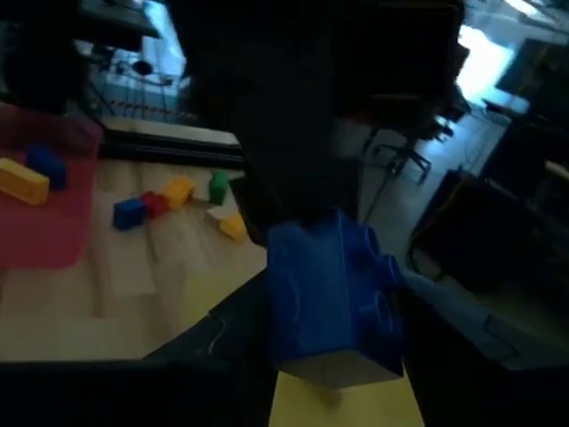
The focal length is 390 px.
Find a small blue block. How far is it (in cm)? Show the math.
Position in the image: (130, 208)
Edges: (129, 199), (129, 229)
Apparent size = 229 - 199 = 30 px
Actual size ≈ 3.8 cm
Distance = focal length · actual size / apparent size = 390 · 3.8 / 30 = 49.4 cm
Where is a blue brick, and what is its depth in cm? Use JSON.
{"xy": [333, 279], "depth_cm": 8.2}
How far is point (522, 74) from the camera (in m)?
2.94
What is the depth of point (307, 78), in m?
0.10
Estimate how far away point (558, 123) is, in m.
2.72
